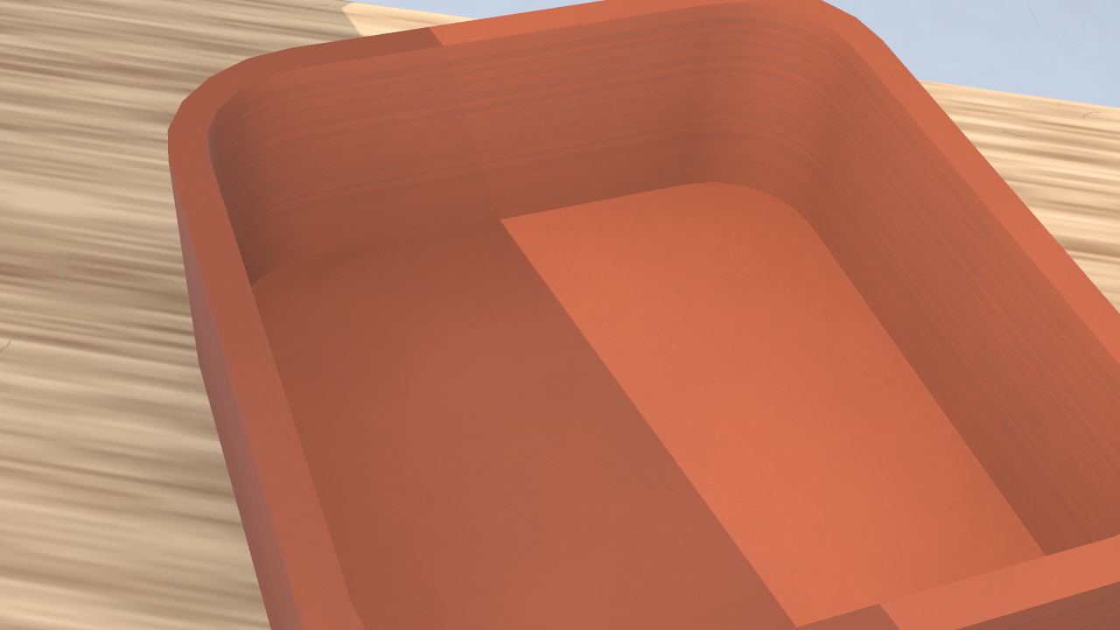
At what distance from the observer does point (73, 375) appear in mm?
269

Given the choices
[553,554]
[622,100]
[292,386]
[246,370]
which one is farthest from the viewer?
[622,100]

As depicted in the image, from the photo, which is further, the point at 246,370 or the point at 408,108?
the point at 408,108

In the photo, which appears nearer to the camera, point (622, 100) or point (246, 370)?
point (246, 370)

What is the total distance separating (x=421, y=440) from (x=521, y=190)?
0.199 ft

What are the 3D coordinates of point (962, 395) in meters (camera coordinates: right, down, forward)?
(0.068, 0.014, 0.263)

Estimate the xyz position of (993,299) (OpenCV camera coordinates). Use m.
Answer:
(0.069, -0.002, 0.248)

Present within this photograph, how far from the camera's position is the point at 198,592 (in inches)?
9.37

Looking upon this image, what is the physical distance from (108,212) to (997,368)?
16.8 centimetres

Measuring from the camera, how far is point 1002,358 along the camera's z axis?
0.818 ft

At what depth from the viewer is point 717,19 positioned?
28.5 centimetres

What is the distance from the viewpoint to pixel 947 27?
63.39 inches

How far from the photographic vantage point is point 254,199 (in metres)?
0.272

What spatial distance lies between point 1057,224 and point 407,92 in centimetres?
13.5

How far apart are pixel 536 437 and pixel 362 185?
0.059 m

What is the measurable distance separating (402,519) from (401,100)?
0.245ft

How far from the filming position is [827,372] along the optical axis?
276 millimetres

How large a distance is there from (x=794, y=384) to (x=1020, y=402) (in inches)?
1.63

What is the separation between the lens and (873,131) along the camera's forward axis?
0.274 m

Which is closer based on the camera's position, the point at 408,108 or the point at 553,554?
the point at 553,554

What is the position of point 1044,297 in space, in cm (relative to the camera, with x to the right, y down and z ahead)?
(7.3, -0.3, 23.5)

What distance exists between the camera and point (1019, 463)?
0.822 feet

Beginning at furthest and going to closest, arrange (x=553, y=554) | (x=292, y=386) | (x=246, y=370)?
(x=292, y=386) → (x=553, y=554) → (x=246, y=370)
